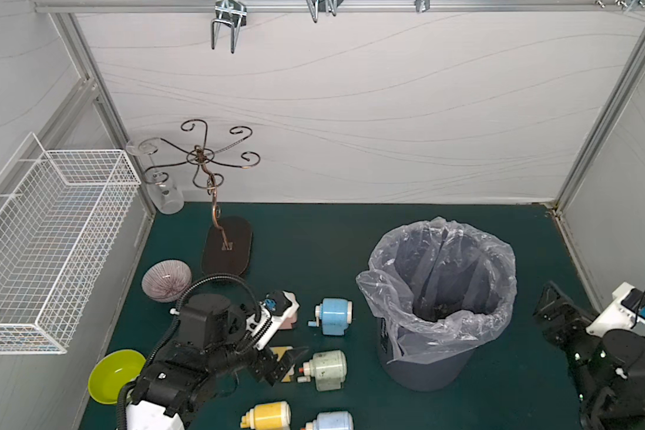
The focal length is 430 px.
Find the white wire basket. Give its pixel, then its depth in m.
(19, 278), 0.694 m
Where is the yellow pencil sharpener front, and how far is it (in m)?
(271, 421), 0.781 m
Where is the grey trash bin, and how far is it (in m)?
(433, 374), 0.898 m
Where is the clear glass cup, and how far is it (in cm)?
(167, 197), 101.9 cm
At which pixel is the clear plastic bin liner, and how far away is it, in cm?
(438, 285), 87.8 cm
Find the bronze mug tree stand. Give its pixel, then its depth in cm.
(227, 245), 111.4 cm
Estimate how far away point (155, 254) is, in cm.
113.9
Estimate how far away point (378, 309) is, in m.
0.733
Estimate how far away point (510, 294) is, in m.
0.711
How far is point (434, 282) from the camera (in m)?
0.859
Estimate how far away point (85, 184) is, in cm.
82.5
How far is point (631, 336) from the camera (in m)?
0.544
